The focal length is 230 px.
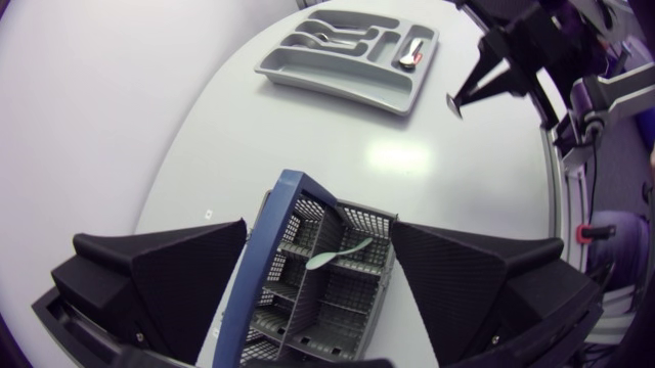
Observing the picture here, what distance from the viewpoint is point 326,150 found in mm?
403

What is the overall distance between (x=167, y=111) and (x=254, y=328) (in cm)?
61.0

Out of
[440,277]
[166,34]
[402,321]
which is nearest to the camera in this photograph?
[440,277]

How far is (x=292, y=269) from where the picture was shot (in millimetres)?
313

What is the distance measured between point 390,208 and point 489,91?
21.5 cm

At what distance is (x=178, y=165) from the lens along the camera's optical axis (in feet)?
1.698

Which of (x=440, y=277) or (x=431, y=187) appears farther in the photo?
(x=431, y=187)

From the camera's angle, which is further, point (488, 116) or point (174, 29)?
point (174, 29)

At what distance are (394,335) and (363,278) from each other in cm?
10.1

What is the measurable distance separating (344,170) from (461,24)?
1.761 feet

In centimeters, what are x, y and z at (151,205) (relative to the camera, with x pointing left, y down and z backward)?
(43.3, 10.3, -48.9)

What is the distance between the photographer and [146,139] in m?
0.507

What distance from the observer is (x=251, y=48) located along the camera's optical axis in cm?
66.3

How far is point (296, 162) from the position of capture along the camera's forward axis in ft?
1.349

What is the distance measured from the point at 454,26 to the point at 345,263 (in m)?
0.635

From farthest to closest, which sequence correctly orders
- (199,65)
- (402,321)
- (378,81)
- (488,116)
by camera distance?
1. (199,65)
2. (378,81)
3. (488,116)
4. (402,321)

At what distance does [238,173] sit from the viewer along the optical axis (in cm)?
44.2

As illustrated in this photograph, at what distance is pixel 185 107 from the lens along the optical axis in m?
0.613

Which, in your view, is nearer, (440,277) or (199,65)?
(440,277)

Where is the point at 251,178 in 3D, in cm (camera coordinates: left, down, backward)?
(12.6, 2.2, -42.6)

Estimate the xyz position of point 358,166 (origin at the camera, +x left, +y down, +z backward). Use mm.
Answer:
(-66, -1, -372)

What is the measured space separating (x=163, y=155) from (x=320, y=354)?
63.3cm

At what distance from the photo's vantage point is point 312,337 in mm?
205
